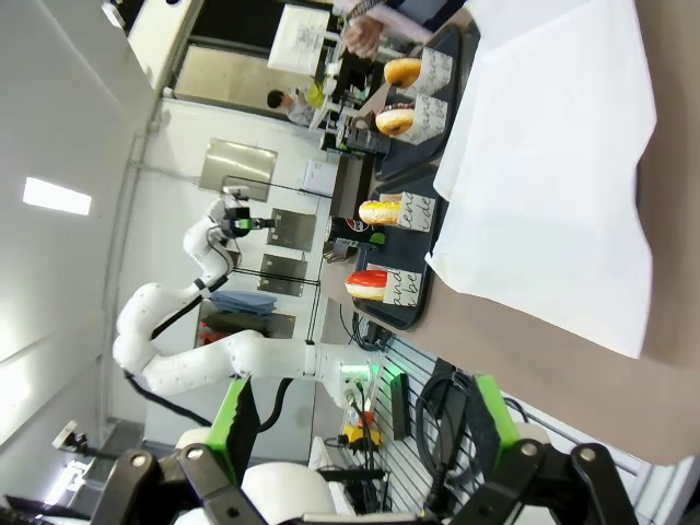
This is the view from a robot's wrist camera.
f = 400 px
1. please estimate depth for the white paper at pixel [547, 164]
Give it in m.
Looks like 0.310 meters.
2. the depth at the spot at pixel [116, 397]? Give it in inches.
Estimated at 73.9 inches.
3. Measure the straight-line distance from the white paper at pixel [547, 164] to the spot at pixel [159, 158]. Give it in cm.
Straight line: 202.2 centimeters.
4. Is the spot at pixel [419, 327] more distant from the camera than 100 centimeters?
No.
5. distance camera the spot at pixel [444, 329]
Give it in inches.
Looks like 17.8 inches.
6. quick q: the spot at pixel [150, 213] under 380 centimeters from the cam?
Yes.
